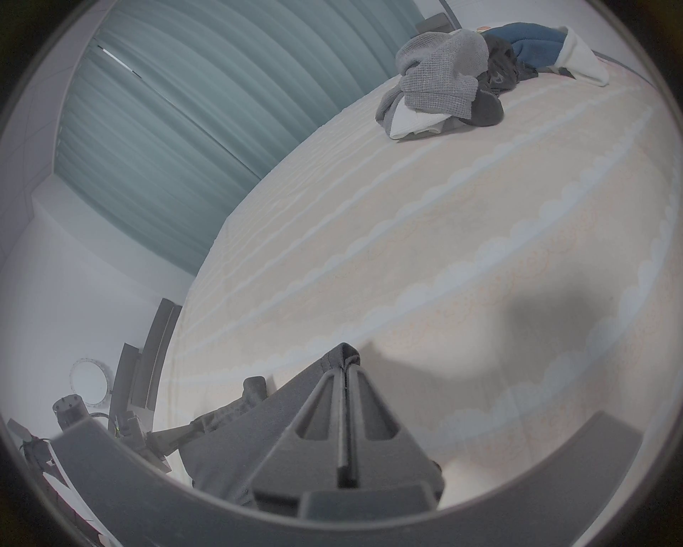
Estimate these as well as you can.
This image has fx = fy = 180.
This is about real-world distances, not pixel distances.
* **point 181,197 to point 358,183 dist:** 73.5 in
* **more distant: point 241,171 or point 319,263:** point 241,171
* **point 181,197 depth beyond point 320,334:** 43.5 in
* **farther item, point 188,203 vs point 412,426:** point 188,203
